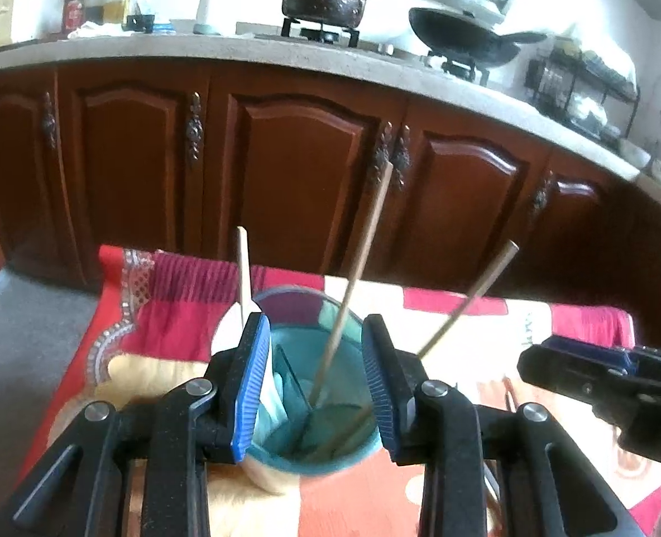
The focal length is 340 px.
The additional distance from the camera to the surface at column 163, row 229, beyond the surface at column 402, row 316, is 39 cm.
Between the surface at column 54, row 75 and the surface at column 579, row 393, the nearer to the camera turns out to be the surface at column 579, row 393.
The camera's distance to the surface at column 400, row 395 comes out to 8 cm.
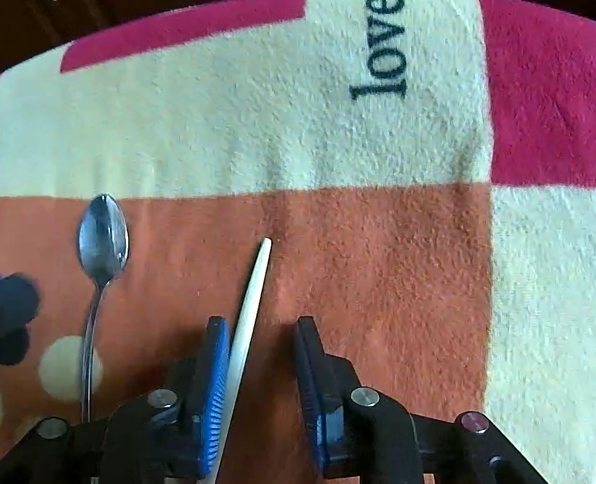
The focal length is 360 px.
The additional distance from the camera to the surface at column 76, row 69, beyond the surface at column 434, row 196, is 4 cm.
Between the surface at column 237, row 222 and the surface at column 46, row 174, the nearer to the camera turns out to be the surface at column 237, row 222.
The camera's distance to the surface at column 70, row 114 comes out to 18 cm.
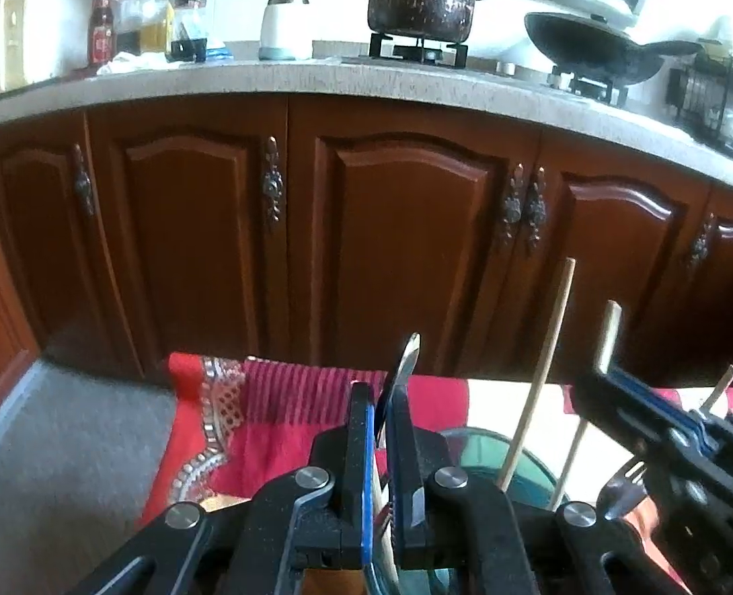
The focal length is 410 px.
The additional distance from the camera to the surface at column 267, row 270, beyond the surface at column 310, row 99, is 18 cm.
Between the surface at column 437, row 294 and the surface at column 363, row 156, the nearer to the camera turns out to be the surface at column 363, row 156.
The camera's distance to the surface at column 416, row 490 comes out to 8 cm.
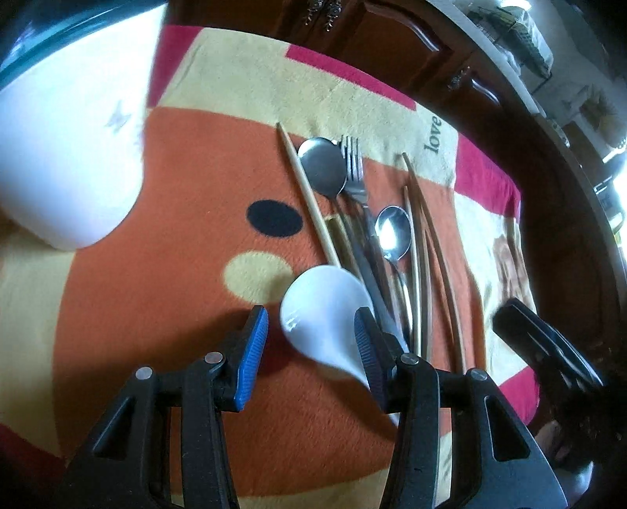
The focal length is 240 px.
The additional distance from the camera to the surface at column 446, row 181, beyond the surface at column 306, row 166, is 8 cm.
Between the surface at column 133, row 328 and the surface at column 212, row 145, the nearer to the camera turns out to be the surface at column 133, row 328.
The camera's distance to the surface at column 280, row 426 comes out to 10 cm.
